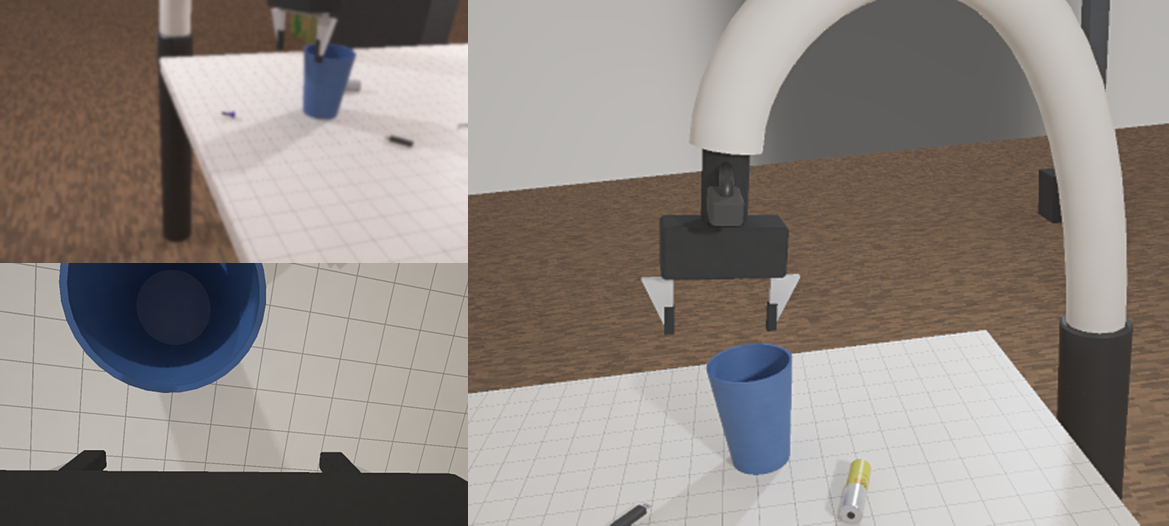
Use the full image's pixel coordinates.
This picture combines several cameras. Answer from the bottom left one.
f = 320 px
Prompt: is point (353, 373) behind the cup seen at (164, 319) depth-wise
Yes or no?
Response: yes

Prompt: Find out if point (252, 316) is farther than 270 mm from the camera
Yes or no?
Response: no

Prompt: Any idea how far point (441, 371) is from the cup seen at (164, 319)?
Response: 245 mm

